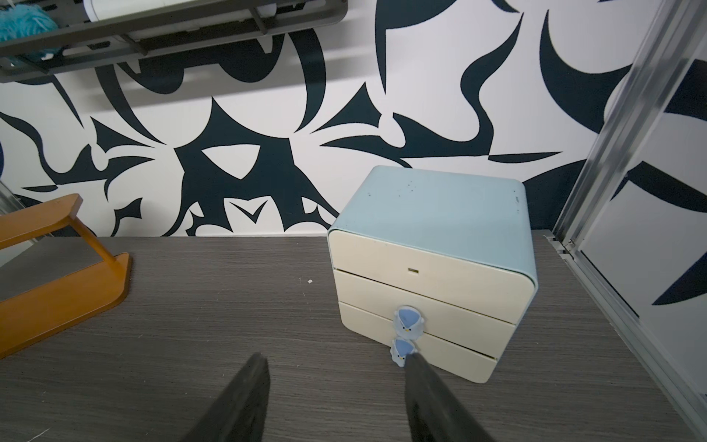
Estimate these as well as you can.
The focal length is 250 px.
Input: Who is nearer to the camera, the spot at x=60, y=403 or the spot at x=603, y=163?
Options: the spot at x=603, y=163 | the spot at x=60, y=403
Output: the spot at x=60, y=403
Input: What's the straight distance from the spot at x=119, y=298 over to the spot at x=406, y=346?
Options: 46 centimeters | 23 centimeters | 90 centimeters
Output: 46 centimeters
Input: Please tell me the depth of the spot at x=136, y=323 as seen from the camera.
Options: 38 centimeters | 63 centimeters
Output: 38 centimeters
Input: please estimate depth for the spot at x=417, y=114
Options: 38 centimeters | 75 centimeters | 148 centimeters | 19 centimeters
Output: 38 centimeters
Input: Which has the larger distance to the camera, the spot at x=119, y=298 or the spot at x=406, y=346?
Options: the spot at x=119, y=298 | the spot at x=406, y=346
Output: the spot at x=119, y=298
